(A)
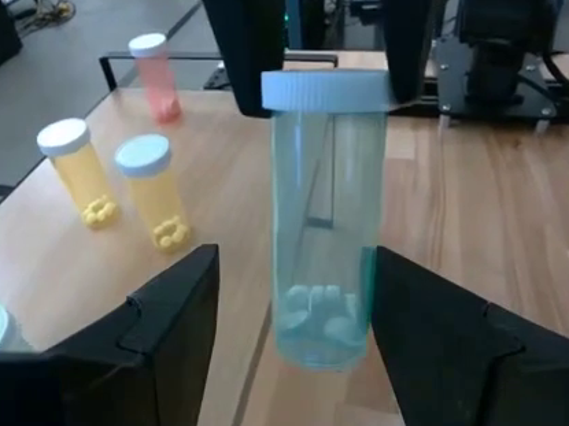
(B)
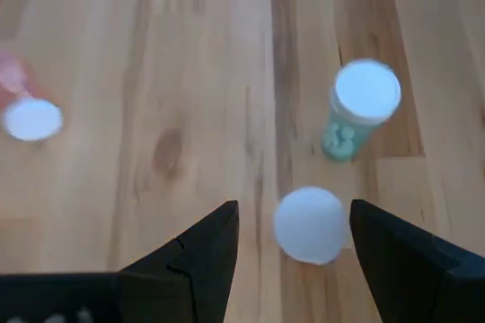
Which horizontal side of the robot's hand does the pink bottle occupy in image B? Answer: Left
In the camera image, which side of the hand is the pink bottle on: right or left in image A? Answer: Left
